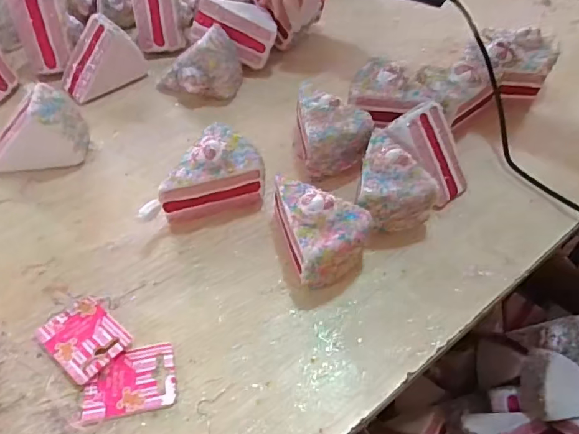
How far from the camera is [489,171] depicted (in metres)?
0.45

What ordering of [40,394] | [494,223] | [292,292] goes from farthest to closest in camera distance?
[494,223], [292,292], [40,394]

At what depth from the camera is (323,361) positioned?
332 millimetres

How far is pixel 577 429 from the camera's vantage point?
0.44 m

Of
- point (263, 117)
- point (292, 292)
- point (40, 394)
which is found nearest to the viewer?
point (40, 394)

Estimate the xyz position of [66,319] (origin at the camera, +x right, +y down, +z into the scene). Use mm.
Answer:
(-161, 75, 340)

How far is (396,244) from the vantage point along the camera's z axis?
399mm

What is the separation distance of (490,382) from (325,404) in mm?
328

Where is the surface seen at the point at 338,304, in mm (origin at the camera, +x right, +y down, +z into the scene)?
(38, 67, 362)

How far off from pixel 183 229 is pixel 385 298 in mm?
178

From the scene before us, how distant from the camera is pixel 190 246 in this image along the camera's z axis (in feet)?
1.29

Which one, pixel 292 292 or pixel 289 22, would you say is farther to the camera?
pixel 289 22

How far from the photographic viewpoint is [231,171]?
383mm

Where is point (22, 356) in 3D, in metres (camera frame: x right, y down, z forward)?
(-0.184, 0.097, 0.325)

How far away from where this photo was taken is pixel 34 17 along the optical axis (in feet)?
1.62

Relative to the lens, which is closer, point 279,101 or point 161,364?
point 161,364

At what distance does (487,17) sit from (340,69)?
27.0 centimetres

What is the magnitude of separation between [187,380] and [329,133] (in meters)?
0.23

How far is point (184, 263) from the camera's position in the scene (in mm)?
383

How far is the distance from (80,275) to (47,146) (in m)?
0.13

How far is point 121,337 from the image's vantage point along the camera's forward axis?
33.0 cm

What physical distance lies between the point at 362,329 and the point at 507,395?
0.27m

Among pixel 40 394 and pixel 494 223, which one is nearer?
pixel 40 394
